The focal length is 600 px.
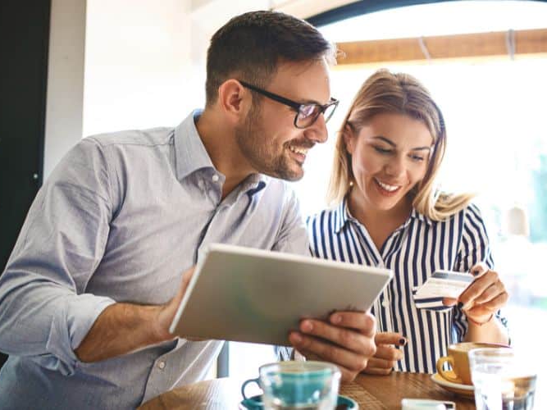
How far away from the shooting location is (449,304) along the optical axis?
1.60 meters

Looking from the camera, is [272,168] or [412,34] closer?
[272,168]

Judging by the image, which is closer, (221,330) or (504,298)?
(221,330)

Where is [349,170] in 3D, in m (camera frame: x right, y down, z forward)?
(0.27, -0.12, 2.12)

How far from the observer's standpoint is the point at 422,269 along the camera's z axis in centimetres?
194

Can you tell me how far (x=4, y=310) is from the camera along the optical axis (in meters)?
1.30

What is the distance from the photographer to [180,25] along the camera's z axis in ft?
11.0

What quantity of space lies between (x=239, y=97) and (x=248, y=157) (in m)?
0.18

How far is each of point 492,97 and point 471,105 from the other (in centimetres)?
12

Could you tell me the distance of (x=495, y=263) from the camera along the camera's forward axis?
2036 millimetres

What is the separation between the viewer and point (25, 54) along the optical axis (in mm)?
2748

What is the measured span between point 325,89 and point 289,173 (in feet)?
0.85

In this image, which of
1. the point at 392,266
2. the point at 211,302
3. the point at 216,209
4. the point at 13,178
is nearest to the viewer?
the point at 211,302

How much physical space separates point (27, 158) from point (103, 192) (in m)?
1.43

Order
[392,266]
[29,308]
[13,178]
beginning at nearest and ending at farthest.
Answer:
[29,308] < [392,266] < [13,178]

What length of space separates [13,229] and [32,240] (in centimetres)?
151

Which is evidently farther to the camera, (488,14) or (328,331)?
(488,14)

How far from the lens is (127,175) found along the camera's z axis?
1517 mm

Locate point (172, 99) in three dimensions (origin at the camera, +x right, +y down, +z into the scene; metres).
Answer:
(-0.56, -0.58, 3.31)

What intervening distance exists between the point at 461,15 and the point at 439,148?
59.6 inches

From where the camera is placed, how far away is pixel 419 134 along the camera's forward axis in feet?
6.29

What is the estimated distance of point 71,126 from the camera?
268 centimetres

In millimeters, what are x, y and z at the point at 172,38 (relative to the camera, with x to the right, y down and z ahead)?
(-556, -920, 3309)
